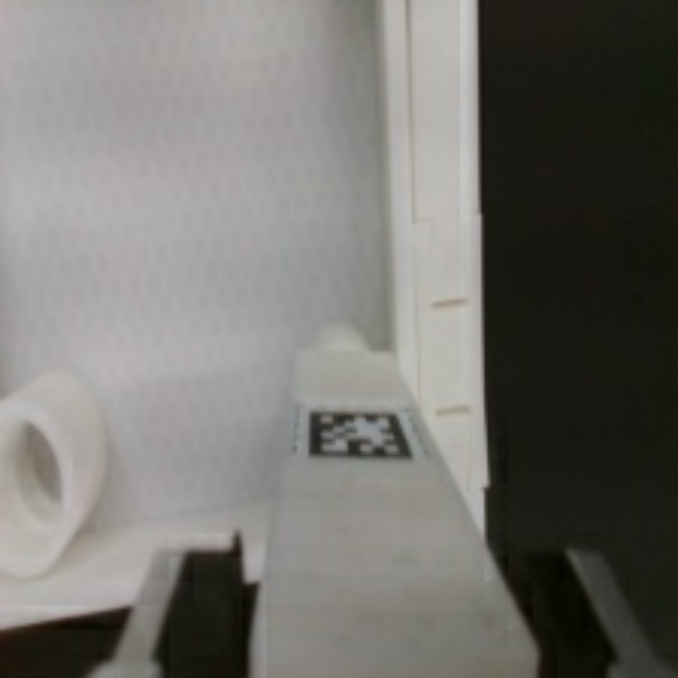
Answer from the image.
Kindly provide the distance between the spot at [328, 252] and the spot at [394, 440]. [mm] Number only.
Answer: 84
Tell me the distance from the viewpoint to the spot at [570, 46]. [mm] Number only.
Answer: 176
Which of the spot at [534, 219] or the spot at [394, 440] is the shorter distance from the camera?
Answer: spot at [394, 440]
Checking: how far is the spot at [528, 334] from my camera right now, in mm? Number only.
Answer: 184
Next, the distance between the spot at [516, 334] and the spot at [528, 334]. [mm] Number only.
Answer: 5
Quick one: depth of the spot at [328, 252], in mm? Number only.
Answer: 177
